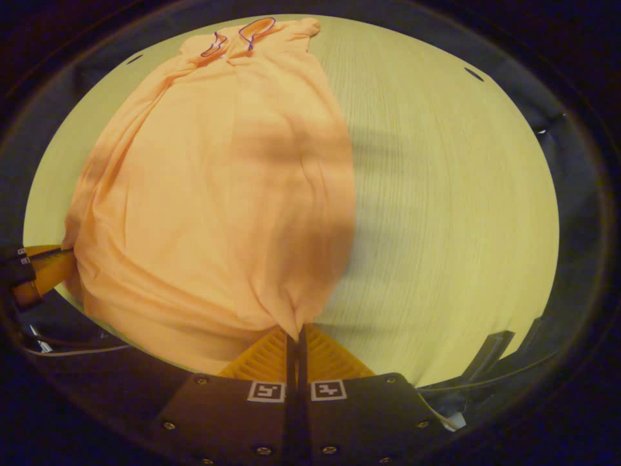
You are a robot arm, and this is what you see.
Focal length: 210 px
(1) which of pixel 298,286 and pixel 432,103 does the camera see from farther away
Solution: pixel 432,103
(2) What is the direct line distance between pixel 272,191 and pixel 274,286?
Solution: 6.9cm
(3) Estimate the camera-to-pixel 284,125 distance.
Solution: 13.5cm
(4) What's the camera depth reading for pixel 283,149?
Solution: 13.4cm
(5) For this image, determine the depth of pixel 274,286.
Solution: 12.6cm
